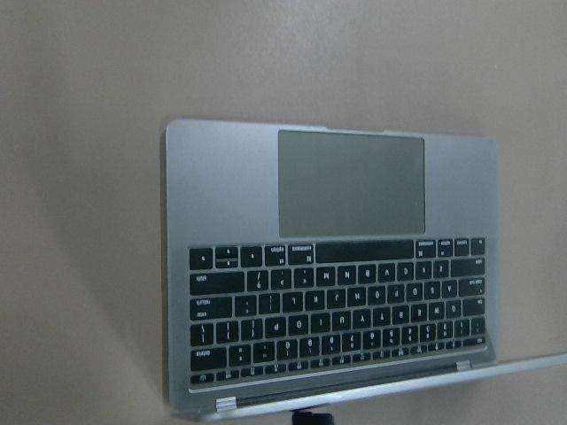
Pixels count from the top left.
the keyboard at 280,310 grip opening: 4.3 inches
